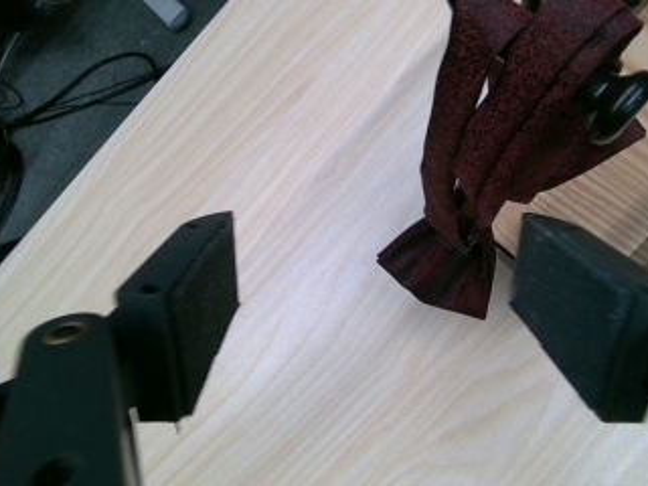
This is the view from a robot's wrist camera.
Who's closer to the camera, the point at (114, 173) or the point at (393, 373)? point at (393, 373)
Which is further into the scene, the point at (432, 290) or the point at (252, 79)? point at (252, 79)
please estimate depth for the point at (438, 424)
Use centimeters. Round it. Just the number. 24
